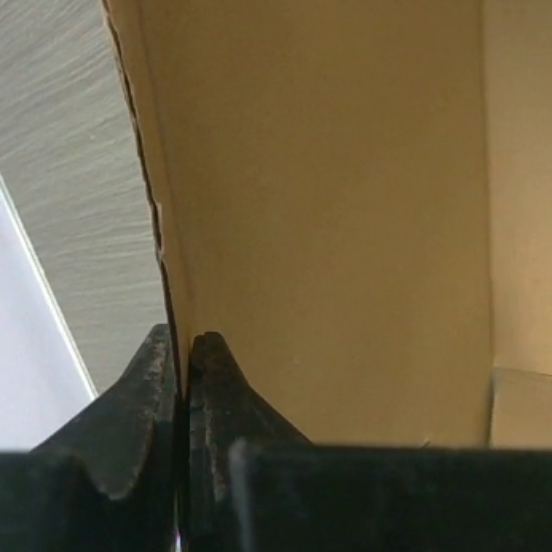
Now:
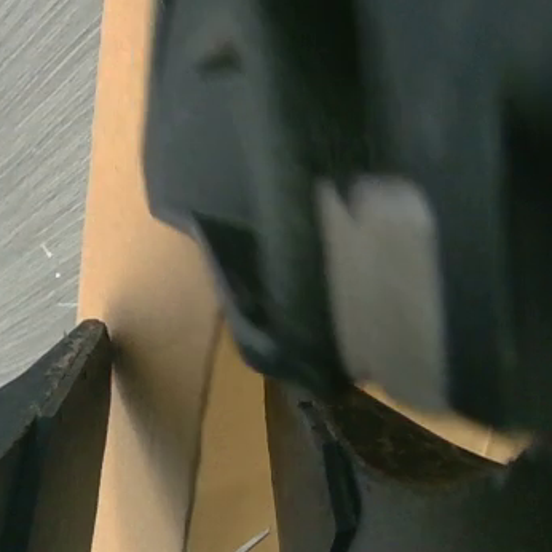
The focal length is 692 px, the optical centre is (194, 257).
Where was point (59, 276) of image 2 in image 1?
hidden
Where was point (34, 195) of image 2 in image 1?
hidden
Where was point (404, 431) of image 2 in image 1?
on the gripper
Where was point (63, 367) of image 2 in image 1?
on the gripper
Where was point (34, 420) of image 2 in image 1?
on the gripper
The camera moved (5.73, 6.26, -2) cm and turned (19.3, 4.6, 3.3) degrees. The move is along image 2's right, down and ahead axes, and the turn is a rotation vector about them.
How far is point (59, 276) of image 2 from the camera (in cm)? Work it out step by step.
Same point in image 1: hidden, so can't triangulate
Depth by eye: about 43.5 cm
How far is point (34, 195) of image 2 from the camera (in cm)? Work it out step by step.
Same point in image 1: hidden, so can't triangulate
Depth by eye: about 43.6 cm
